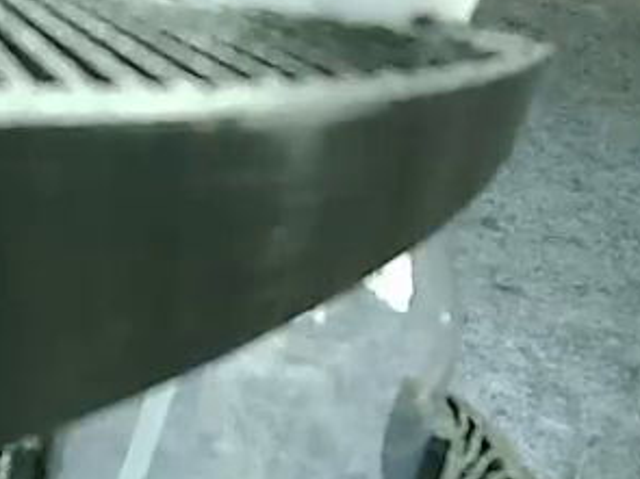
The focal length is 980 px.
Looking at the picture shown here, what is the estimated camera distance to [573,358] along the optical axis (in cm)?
27.9

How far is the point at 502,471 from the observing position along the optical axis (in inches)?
4.20

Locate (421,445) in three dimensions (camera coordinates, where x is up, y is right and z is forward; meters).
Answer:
(-0.023, 0.011, 0.112)

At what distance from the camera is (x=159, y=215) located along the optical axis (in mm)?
46

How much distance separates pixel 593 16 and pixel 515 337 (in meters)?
0.193

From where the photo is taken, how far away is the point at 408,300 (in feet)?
0.346

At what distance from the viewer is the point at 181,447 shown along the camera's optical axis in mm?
98

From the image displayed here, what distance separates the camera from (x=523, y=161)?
340 mm

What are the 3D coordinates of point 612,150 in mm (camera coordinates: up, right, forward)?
(31, 101, 353)

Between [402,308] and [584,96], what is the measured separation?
291 mm

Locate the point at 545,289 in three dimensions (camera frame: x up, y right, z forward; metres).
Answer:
(-0.015, 0.066, 0.297)

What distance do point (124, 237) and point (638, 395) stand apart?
0.251 metres

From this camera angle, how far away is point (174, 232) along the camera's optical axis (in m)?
0.046

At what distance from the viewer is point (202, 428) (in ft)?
0.319

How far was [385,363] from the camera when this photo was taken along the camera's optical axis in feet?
0.342
